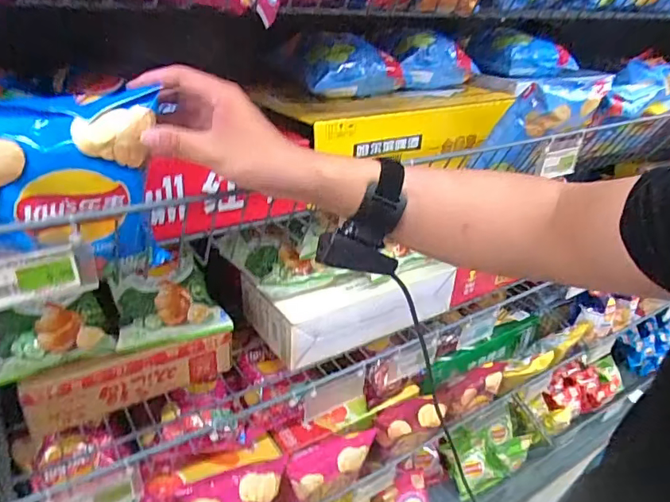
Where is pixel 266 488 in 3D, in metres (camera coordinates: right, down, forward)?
(-0.104, 0.360, 0.758)

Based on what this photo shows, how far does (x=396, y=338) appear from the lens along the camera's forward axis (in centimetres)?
91.7

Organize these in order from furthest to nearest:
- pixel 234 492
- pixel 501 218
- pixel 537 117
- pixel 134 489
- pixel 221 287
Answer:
pixel 221 287 > pixel 234 492 > pixel 537 117 > pixel 134 489 > pixel 501 218

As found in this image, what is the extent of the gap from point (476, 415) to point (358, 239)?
0.718 meters

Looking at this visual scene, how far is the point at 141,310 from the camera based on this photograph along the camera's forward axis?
29.33 inches

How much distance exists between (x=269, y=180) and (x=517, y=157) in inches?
16.70

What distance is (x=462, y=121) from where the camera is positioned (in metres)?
0.746

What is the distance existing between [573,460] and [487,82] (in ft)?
3.543

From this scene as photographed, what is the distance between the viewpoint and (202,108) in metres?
0.411

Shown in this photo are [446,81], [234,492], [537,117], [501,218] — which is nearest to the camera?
[501,218]

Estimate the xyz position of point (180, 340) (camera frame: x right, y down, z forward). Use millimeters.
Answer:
(-229, 133, 743)

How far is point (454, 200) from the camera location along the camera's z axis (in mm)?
422

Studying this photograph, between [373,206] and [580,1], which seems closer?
[373,206]

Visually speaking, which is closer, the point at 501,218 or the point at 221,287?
the point at 501,218

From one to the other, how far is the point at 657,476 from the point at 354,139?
0.477 meters

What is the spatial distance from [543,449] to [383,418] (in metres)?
0.712

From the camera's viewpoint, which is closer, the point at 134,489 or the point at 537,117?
the point at 134,489

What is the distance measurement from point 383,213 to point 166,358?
468mm

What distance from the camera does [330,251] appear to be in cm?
43.3

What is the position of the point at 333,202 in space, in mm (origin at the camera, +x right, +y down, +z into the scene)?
(-1, -41, 424)

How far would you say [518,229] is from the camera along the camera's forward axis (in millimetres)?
411

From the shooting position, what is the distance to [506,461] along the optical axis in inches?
50.47

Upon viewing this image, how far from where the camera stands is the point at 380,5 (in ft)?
1.786
